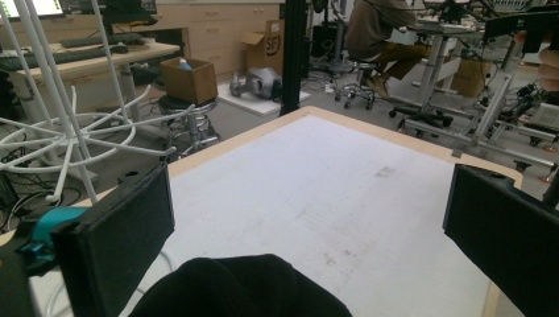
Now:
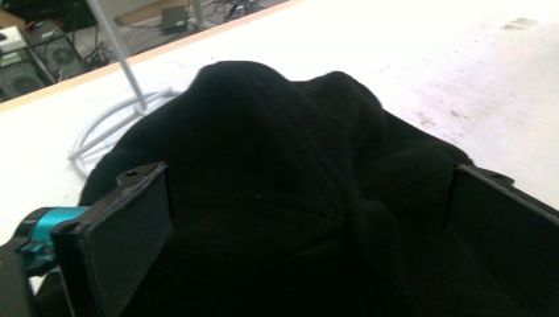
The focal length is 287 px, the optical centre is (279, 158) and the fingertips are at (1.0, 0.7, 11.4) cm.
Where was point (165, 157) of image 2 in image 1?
out of view
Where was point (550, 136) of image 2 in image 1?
[404, 268]
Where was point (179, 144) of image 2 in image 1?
out of view
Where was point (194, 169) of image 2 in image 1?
out of view
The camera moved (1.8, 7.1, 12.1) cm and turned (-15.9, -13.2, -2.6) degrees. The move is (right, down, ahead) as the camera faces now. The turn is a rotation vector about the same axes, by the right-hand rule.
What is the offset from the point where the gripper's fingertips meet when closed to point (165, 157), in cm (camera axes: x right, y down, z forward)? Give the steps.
Match in image 1: out of view, so can't triangulate
Depth ~ 15.5 cm
Right of the camera = (x - centre x) * depth / focal length = (165 - 279) * 15.5 / 287 = -6.2 cm
Down from the camera = (y - centre y) * depth / focal length = (157 - 158) * 15.5 / 287 = -0.1 cm
Offset = (right, down, depth) - fingertips = (-6.2, -0.1, 15.5) - (1.0, 0.7, 11.4) = (-7.2, -0.8, 4.1) cm
Between the fingers? no
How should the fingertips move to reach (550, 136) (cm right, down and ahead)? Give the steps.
Match in image 1: (404, 268)
Lens distortion: small
With the camera's turn undone = (404, 268) rotated by (15.9, 13.2, 2.6) degrees = (476, 199)
Parallax in x = 476 - 550 = -74 px
Pixels from centre = 476 - 279 = 197 px
Depth = (focal length * move right - pixels from centre * move ahead) / parallax = (287 * 1.8 - 197 * 12.1) / (-74) = (516.6 - 2383.7) / (-74) = -1867.1 / (-74) = 25.2 cm
Right of the camera ~ 24.0 cm
Down from the camera ~ -1.9 cm
Offset = (right, down, depth) - fingertips = (24.0, -1.9, 25.2) - (1.0, 0.7, 11.4) = (23.0, -2.6, 13.8) cm
Between the fingers? no
